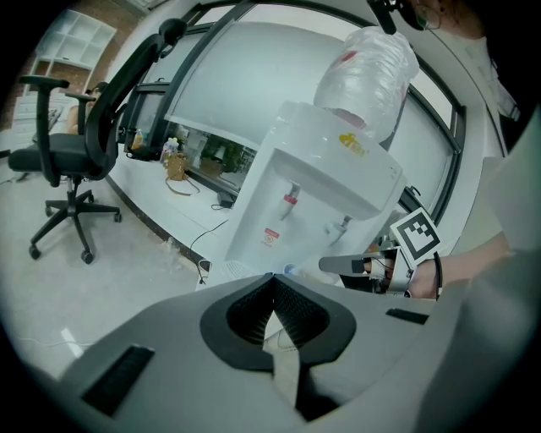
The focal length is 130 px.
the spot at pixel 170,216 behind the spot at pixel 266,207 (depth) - 380 millimetres
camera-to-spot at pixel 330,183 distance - 223 millimetres
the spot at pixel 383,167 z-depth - 189 millimetres
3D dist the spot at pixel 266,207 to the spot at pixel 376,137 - 329 millimetres
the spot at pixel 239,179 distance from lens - 928 millimetres
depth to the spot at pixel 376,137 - 237 millimetres
